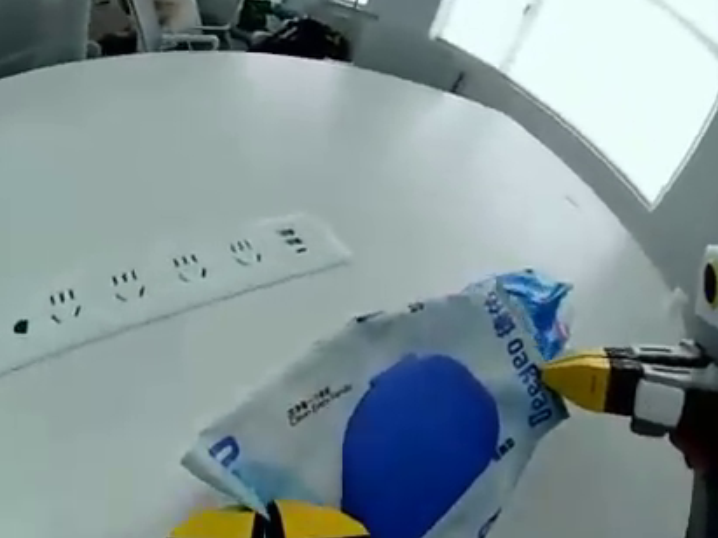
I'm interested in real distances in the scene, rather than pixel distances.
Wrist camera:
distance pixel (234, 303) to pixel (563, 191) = 876 mm
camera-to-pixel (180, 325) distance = 197 mm
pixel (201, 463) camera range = 92 mm
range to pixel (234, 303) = 223 mm
